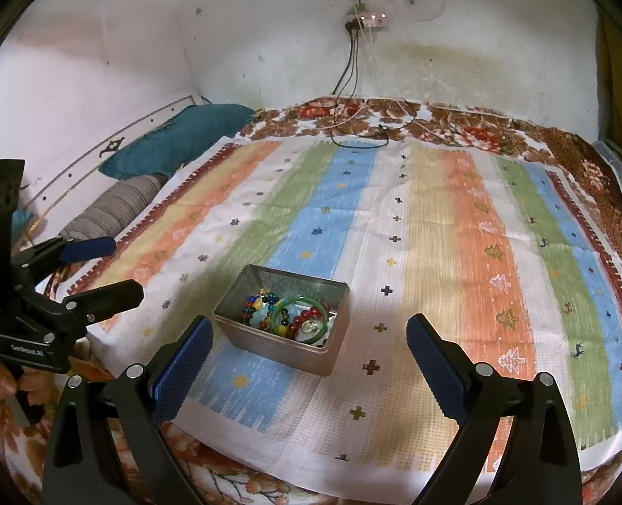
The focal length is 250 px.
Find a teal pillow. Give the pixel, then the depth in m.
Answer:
[179,135], 0.806 m

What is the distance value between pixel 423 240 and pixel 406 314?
0.499 ft

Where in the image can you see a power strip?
(365,21)

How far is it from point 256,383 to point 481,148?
0.89m

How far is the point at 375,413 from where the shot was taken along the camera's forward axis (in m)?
0.22

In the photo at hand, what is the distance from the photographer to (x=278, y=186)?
0.61m

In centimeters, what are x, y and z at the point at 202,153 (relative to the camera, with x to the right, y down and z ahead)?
(-42.1, -38.0, 85.3)

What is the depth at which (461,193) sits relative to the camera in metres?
0.48

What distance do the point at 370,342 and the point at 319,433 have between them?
0.13 meters

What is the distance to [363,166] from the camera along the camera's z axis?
0.62 metres

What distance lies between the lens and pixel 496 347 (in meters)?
0.24

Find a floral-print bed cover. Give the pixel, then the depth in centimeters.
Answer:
(470, 133), 68.4 centimeters

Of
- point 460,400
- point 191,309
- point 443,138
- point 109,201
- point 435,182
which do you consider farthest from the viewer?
point 443,138

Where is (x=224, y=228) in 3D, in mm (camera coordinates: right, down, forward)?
(-183, -52, 510)

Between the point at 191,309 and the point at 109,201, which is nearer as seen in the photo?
the point at 191,309

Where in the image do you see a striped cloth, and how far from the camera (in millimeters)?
(437, 213), 444 millimeters

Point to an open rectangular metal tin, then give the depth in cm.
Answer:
(283, 318), 32.5 cm

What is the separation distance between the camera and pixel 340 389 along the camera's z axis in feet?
0.81

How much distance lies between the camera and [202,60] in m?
0.97

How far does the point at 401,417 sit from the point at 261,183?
59.4 cm

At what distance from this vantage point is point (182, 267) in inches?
16.97

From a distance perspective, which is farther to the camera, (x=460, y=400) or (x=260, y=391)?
(x=260, y=391)
